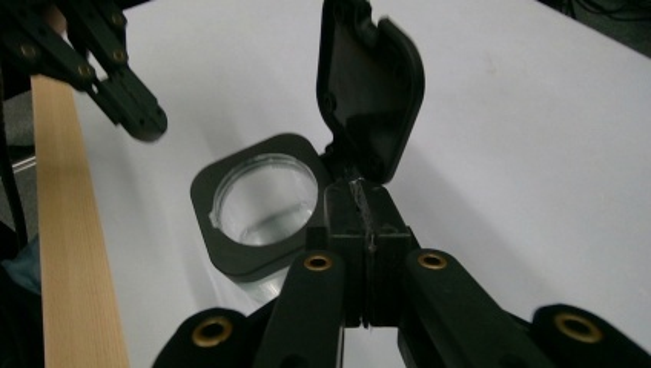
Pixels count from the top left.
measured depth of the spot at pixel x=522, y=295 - 22.0 cm.
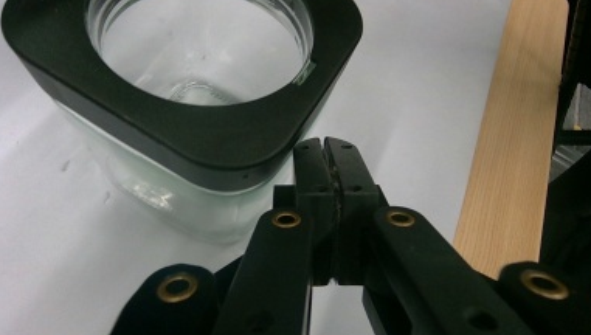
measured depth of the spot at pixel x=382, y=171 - 18.4 cm.
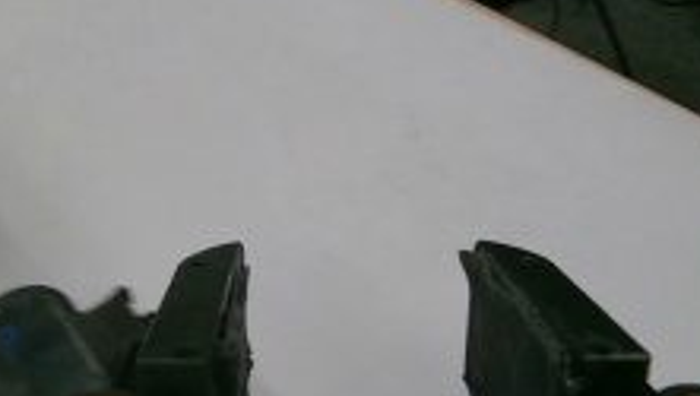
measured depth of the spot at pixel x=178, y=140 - 40.0 cm.
